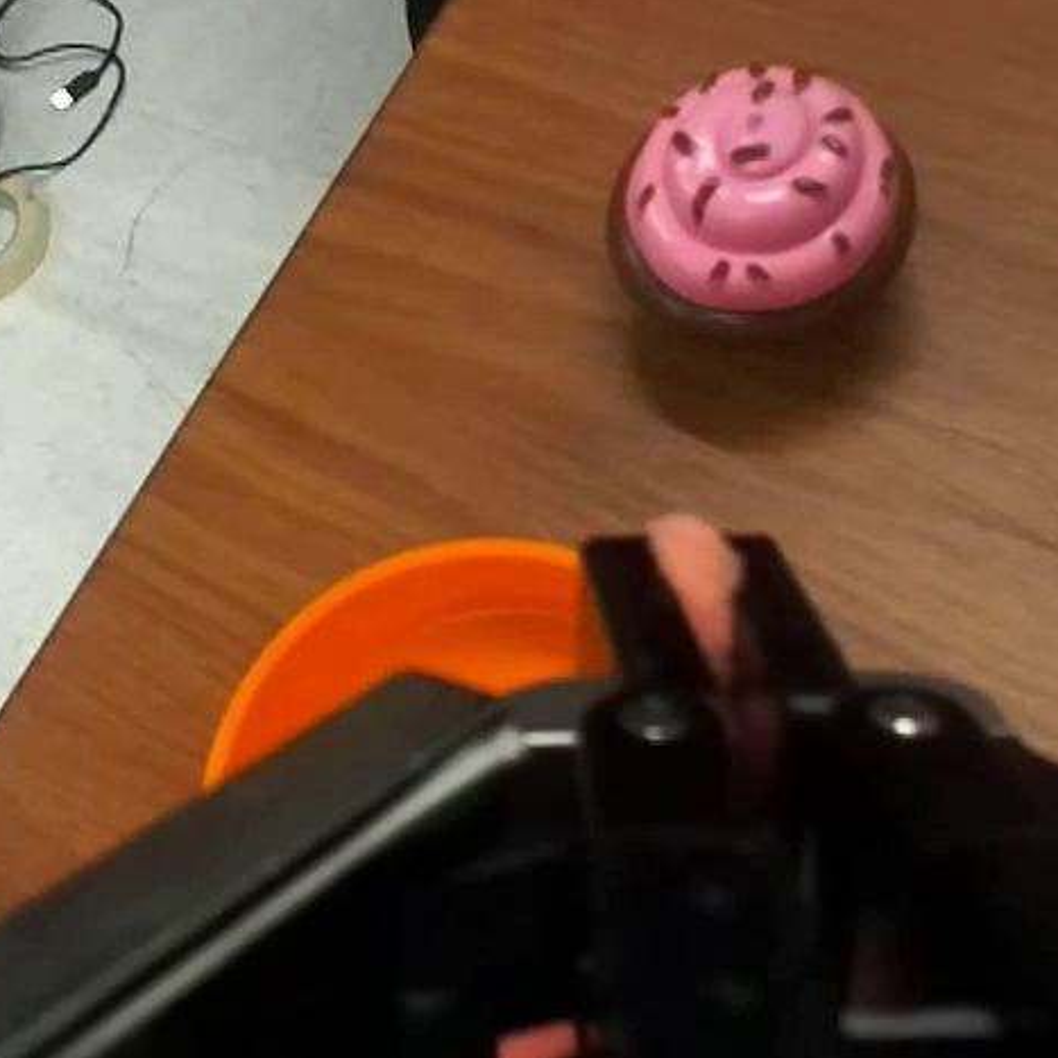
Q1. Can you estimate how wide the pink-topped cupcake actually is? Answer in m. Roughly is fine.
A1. Approx. 0.05 metres.

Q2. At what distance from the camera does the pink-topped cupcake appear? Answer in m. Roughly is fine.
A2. Approx. 0.26 metres.

